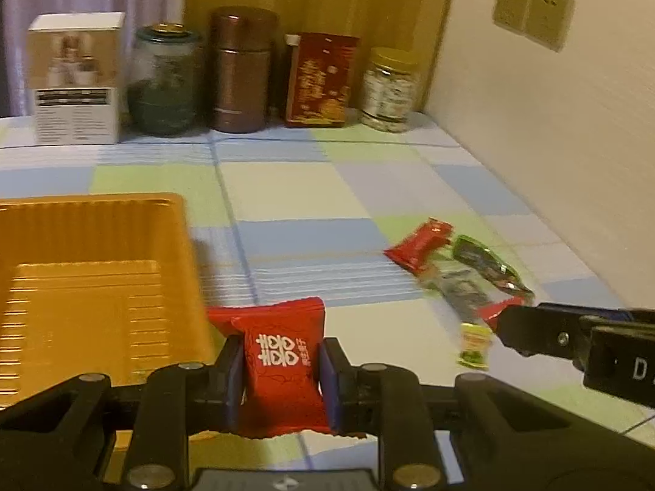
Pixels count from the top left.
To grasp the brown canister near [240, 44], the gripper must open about 9.1 centimetres.
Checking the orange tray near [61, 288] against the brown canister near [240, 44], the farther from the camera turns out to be the brown canister.
